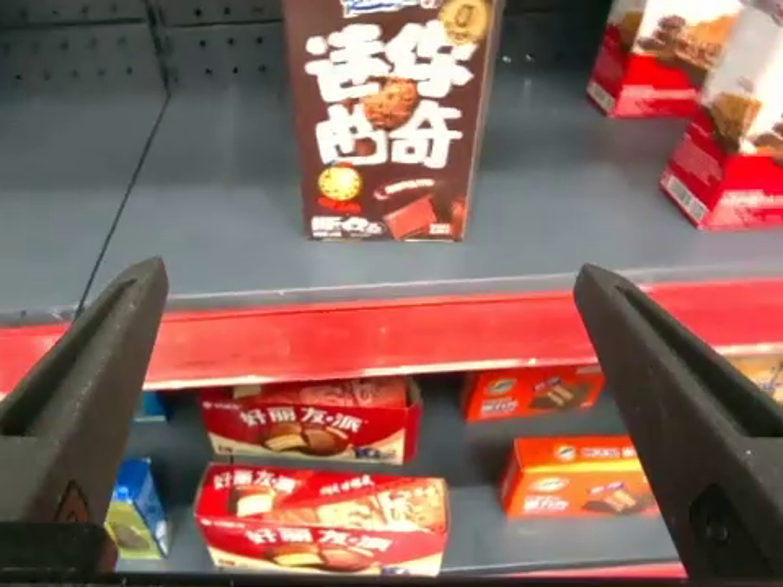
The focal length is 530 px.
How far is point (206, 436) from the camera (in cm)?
68.3
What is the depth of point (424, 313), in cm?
27.2
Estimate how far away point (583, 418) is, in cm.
67.9
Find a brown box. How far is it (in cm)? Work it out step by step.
Location: (387, 113)
Endpoints: (296, 120), (483, 120)
Apparent size = 483 - 296 = 187 px
Real size: about 9.0 cm
Distance from the camera = focal length * real size / apparent size = 530 * 9.0 / 187 = 25.5 cm
